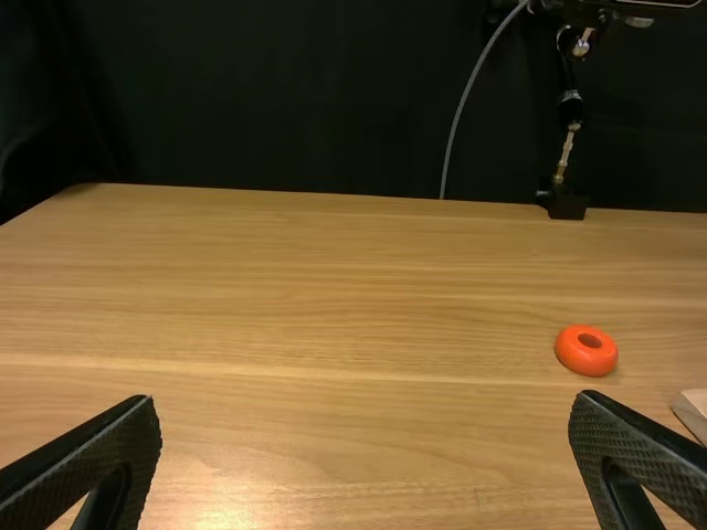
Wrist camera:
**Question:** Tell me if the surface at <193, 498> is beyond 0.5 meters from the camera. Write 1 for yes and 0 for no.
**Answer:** 0

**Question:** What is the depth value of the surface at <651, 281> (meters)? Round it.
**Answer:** 0.44 meters

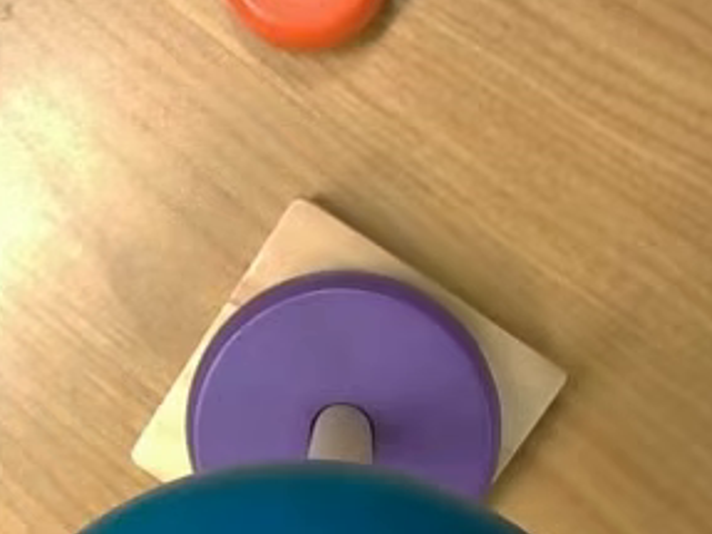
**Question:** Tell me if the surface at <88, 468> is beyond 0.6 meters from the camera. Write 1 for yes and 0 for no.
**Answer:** 0

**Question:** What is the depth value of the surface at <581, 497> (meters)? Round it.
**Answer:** 0.27 meters

